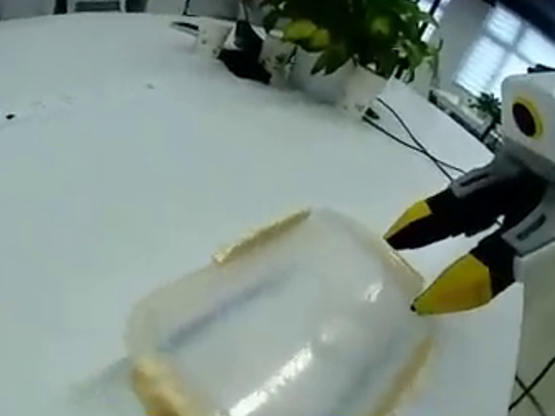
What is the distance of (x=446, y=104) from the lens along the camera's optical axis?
279.4 cm

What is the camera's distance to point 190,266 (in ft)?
0.81

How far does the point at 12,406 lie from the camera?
0.395ft

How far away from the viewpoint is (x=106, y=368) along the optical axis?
0.16 meters

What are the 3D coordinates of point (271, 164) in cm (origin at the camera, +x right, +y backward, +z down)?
(-0.6, -41.3, -5.2)

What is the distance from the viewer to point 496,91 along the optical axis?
13.975 feet

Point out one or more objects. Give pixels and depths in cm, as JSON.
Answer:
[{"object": "potted plant", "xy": [351, 14], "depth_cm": 57.5}]

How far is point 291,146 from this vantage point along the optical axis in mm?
473

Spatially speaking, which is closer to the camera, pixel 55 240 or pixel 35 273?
pixel 35 273

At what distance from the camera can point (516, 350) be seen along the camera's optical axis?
1.143 ft

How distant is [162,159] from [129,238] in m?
0.12

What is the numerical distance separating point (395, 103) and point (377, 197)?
0.75 meters

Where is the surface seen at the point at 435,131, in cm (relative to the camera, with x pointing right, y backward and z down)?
(51.3, -104.5, -26.4)

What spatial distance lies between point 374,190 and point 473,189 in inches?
9.87

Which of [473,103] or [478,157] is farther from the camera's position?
[473,103]

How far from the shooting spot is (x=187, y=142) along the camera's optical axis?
1.238 ft

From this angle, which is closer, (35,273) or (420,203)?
(35,273)

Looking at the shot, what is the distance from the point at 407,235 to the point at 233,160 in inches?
8.41
